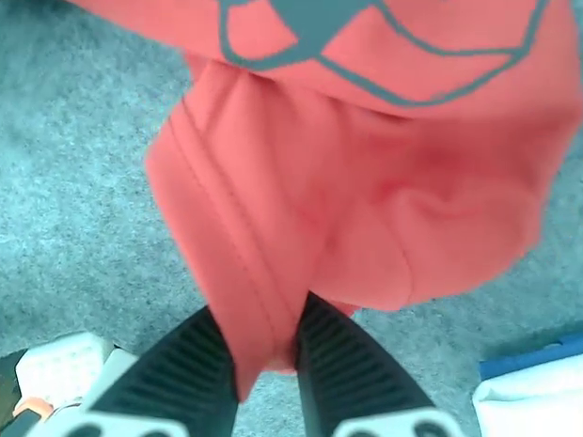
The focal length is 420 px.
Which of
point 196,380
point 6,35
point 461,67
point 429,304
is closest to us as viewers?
point 196,380

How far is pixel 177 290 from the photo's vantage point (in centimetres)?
23.1

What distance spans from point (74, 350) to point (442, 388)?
0.210 meters

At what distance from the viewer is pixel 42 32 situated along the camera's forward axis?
179 mm

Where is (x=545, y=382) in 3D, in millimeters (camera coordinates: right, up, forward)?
(119, -77, 195)

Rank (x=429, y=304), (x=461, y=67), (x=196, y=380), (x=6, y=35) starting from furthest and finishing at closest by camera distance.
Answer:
1. (x=429, y=304)
2. (x=6, y=35)
3. (x=461, y=67)
4. (x=196, y=380)

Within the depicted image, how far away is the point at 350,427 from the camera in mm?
74

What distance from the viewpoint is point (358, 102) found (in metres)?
0.159

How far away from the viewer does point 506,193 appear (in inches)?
6.55

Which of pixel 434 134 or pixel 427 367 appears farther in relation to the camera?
pixel 427 367

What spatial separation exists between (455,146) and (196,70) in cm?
10.4

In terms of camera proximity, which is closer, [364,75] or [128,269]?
[364,75]

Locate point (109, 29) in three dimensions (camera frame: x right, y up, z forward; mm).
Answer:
(-74, 77, 176)

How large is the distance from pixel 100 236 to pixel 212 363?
0.487 ft

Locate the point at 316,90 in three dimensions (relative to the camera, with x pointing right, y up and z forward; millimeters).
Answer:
(9, 47, 156)

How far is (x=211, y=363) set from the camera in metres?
0.097

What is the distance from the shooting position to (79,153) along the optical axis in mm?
201

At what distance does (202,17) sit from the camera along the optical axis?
148mm

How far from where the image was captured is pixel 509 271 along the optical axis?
0.210 metres

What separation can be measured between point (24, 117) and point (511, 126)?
0.208m

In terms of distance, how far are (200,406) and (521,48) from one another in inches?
6.06

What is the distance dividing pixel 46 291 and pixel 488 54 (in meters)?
0.243

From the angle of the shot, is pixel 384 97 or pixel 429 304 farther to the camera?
pixel 429 304
